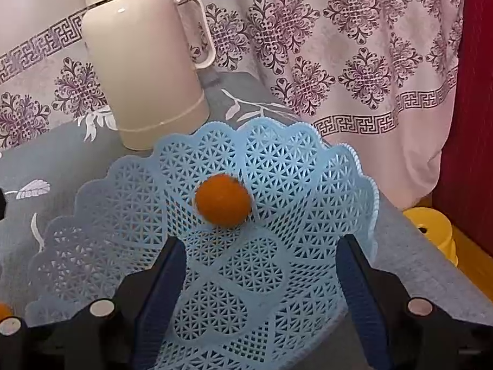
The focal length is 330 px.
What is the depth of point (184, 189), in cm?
26.8
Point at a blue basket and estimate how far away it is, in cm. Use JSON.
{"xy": [297, 157], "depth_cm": 23.6}
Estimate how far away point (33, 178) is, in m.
0.387
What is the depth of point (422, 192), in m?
1.012
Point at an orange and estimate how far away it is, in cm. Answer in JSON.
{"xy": [222, 201], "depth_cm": 22.6}
